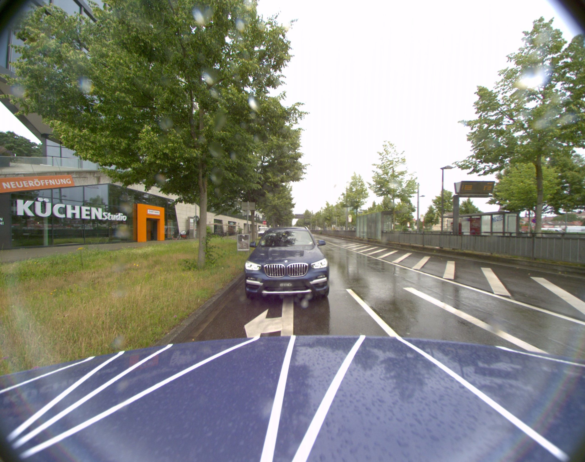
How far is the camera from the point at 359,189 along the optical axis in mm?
26383

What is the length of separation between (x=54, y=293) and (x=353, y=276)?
8050 mm

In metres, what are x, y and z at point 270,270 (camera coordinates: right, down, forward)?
(-0.45, 0.72, 3.99)

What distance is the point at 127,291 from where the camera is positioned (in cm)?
475

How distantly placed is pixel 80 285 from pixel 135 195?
39.3 meters

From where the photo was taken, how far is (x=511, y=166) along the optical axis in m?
7.83

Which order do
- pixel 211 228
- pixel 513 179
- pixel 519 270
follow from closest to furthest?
pixel 519 270, pixel 513 179, pixel 211 228

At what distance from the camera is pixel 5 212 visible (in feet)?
38.8

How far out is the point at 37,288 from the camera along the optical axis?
4696 millimetres

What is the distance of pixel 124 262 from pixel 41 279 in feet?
7.52

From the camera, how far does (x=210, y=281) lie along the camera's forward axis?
588 cm

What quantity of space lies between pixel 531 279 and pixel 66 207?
2535cm

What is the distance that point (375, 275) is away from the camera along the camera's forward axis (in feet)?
23.9

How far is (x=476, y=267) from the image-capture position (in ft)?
26.8

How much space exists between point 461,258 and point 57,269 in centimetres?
1598

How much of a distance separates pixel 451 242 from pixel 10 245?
24693 mm

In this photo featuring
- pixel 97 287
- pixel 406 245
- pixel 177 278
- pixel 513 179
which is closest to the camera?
pixel 97 287

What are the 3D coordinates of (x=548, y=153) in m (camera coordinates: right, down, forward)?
(7.78, -2.44, 6.28)

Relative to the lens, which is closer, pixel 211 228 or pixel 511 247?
pixel 511 247

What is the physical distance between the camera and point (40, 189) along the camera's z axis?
13.4 m

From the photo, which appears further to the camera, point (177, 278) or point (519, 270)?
point (519, 270)

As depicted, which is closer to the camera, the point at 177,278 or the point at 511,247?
the point at 177,278

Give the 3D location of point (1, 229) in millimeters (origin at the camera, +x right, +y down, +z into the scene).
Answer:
(-16600, -213, 11693)
